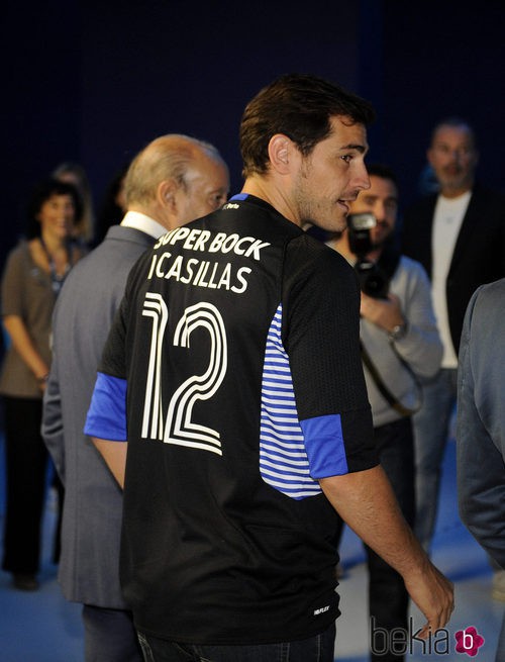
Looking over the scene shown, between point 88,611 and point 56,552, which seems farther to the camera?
point 56,552

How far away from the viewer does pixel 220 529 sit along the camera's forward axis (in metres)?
1.66

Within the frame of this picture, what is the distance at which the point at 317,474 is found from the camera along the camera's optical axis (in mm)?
1636

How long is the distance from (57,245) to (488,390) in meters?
3.32

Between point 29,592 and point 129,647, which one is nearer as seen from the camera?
point 129,647

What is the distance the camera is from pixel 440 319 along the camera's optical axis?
4617mm

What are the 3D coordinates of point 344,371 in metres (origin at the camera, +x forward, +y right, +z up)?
(1.63, 0.14, -0.06)

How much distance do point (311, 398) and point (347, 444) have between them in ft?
0.30

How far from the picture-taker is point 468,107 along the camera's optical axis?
8.98m

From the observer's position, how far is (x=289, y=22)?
5578 mm

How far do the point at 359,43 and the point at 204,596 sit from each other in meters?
4.39

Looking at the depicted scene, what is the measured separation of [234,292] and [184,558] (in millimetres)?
435

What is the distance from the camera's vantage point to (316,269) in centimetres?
163

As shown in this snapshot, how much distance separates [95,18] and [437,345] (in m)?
4.02

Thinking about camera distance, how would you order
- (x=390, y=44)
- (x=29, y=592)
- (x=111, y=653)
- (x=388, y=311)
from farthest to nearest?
(x=390, y=44)
(x=29, y=592)
(x=388, y=311)
(x=111, y=653)

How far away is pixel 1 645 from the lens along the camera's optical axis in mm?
3697

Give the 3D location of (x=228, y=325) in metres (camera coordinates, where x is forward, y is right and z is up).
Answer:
(1.67, -0.04, 0.01)

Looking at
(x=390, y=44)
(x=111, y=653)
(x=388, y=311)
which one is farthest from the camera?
(x=390, y=44)

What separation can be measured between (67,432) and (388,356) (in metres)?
1.12

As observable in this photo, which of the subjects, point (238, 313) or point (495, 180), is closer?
point (238, 313)

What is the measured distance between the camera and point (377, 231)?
336 cm

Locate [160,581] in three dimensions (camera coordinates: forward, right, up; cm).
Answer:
(172, -15, -41)

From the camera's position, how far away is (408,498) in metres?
3.22
